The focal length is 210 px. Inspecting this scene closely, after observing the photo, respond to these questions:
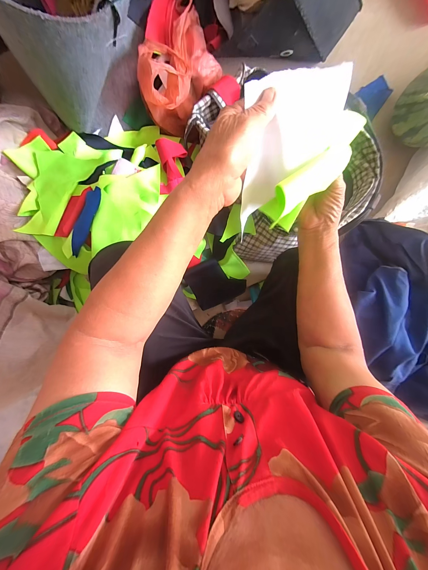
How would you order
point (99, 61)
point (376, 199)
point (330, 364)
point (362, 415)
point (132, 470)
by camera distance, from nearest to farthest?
point (132, 470)
point (362, 415)
point (330, 364)
point (99, 61)
point (376, 199)

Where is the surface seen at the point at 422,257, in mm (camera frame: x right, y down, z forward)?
(503, -66, 511)

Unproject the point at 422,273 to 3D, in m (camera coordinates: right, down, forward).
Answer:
(0.504, -0.027, 0.512)

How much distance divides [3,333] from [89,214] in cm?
28.4

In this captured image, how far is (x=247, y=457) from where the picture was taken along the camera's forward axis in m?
0.180

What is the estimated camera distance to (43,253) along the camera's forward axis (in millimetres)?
474

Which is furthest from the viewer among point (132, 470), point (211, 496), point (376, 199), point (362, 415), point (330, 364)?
point (376, 199)

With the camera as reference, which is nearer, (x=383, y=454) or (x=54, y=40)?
(x=383, y=454)

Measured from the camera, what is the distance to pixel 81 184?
1.520 ft

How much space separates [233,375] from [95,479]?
0.215m

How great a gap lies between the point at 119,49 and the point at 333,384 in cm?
78.4

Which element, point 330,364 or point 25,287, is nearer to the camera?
point 330,364

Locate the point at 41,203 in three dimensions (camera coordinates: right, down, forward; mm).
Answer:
(-363, -172, 445)

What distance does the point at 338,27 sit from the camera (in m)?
0.529

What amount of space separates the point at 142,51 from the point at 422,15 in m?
0.773

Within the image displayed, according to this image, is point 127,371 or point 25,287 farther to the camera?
point 25,287

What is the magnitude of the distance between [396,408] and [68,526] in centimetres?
28.7

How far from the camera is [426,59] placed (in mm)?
605

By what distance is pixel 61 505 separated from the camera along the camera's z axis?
4.85 inches

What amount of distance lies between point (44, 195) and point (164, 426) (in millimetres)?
504

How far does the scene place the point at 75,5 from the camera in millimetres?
426

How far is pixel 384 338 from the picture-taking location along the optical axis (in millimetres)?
501

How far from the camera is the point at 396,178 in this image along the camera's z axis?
655 mm
